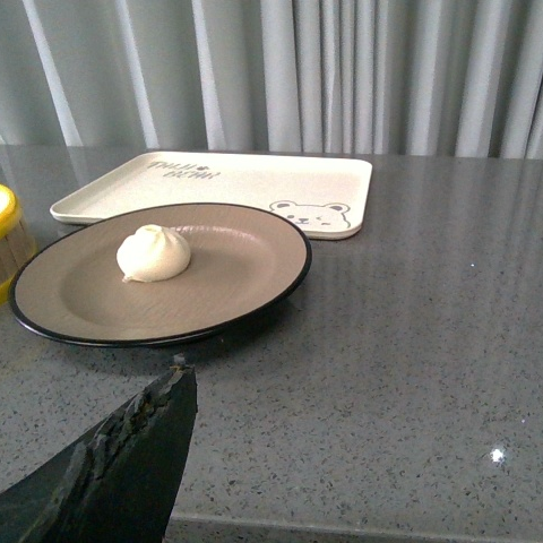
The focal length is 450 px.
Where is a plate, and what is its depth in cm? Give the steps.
Location: (69, 296)
Edges: (9, 297), (310, 254)
Apparent span = √((310 − 9)² + (297 − 254)²) = 304 px
True span ≈ 21.5 cm
Distance = focal length × true span ÷ apparent span = 450 × 21.5 ÷ 304 = 31.8 cm
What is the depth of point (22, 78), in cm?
80.3
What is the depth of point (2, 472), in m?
0.245
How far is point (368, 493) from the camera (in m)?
0.234
